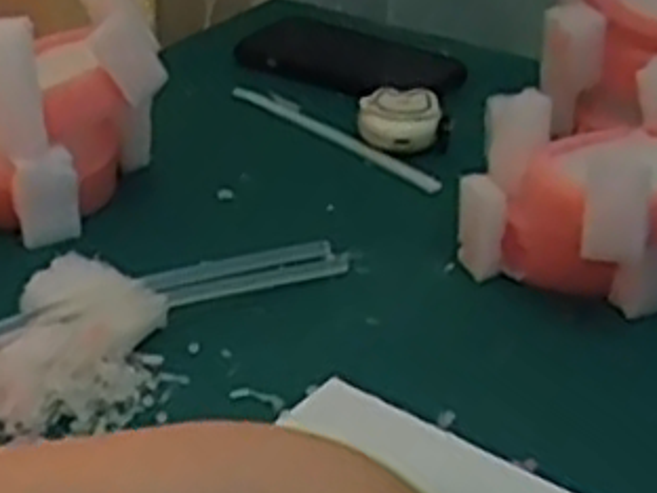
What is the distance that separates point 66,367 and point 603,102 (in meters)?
0.36

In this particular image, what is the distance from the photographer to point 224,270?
2.052ft

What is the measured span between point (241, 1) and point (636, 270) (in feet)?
1.82

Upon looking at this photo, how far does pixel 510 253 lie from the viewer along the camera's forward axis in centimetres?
62.4

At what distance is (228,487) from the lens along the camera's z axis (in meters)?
0.19

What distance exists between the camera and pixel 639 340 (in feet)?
1.99

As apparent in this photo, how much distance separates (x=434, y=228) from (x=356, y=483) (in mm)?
471

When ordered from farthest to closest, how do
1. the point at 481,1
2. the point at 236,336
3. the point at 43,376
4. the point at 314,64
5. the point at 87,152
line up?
the point at 481,1, the point at 314,64, the point at 87,152, the point at 236,336, the point at 43,376

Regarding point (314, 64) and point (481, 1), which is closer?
point (314, 64)

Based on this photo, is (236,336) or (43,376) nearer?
(43,376)

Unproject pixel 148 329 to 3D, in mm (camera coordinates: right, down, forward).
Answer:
(-81, 38, 565)

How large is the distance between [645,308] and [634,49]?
18.6cm

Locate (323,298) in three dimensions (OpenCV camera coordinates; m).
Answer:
(-0.003, 0.025, 0.614)

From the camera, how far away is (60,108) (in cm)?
63.5

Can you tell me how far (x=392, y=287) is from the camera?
623 millimetres

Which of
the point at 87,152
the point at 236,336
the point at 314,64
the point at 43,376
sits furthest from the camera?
the point at 314,64

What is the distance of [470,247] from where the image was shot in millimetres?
632

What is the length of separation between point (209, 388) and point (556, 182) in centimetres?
18.4

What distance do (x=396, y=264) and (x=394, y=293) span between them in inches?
0.75

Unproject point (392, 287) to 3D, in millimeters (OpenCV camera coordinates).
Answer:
(32, 20, 623)

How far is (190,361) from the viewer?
0.56 meters

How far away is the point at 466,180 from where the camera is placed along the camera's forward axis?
2.033ft

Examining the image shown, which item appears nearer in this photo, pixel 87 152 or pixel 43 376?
pixel 43 376
